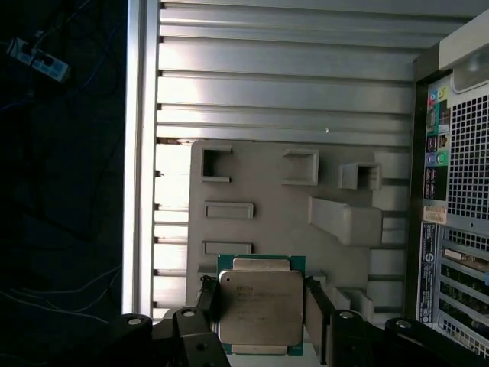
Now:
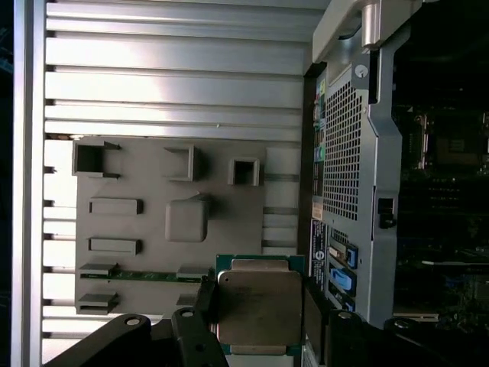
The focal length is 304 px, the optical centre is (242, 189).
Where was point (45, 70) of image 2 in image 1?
[157, 75]
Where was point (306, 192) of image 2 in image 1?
[416, 195]
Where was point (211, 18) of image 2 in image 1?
[320, 24]
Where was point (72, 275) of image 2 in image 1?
[183, 278]
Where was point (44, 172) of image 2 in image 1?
[155, 176]
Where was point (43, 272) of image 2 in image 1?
[153, 275]
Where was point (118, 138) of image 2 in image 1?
[228, 142]
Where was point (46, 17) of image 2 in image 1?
[159, 23]
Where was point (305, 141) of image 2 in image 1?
[416, 146]
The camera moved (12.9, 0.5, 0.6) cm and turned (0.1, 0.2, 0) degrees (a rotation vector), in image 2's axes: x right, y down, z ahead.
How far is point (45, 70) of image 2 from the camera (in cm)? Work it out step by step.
Match in image 1: (157, 75)
Lens distortion: small
Without the rotation = (157, 75) rotated by (-0.1, -0.2, 0) degrees = (156, 75)
Disparity in x = 156 - 45 = 111 px
Pixels from centre = 156 - 242 = -86 px
Depth = (focal length * move right - pixels from centre * move ahead) / disparity = (304 * 12.9 - (-86) * 0.6) / 111 = (3921.6 - (-51.6)) / 111 = 3973.2 / 111 = 35.8 cm
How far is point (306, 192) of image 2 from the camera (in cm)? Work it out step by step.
Match in image 1: (416, 195)
Lens distortion: small
Without the rotation = (416, 195) rotated by (-0.1, -0.2, 0) degrees = (415, 196)
Disparity in x = 415 - 306 = 109 px
Pixels from centre = 415 - 242 = 173 px
Depth = (focal length * move right - pixels from centre * move ahead) / disparity = (304 * 12.9 - 173 * 0.6) / 109 = (3921.6 - 103.8) / 109 = 3817.8 / 109 = 35.0 cm
